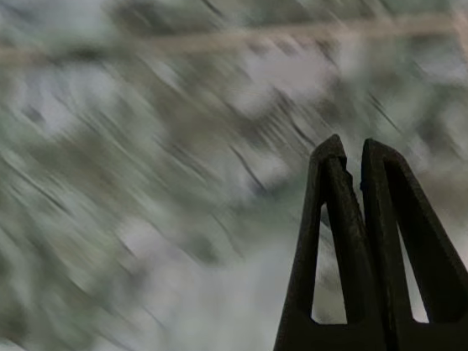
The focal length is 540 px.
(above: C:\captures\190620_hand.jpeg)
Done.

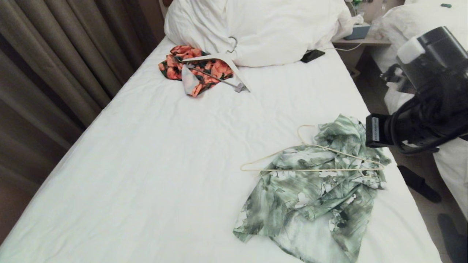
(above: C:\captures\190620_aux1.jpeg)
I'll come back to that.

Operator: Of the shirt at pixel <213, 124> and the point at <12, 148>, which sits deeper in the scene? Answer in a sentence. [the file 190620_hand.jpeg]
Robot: Given the shirt at pixel <213, 124> and the point at <12, 148>, the farther one from the lens is the point at <12, 148>.
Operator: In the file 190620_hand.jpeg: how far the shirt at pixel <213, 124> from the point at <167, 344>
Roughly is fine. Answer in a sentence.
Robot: Between the shirt at pixel <213, 124> and the point at <167, 344>, the distance is 7 inches.
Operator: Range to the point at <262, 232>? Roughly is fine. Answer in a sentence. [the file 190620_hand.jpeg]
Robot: The distance from the camera to the point at <262, 232> is 14 inches.
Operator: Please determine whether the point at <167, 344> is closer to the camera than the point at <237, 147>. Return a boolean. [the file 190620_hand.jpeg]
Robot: False
